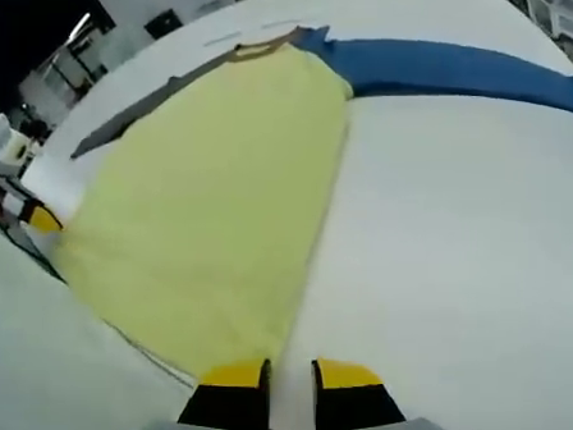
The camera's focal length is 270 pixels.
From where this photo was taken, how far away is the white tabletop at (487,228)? 0.118 metres
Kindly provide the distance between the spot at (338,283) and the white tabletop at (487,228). 0.089 metres
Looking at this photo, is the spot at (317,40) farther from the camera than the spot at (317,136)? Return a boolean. true
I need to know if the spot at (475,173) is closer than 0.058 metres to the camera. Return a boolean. false
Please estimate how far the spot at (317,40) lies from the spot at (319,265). 0.303 metres
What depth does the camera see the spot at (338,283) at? 0.133 metres
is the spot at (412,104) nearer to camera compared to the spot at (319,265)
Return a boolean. false
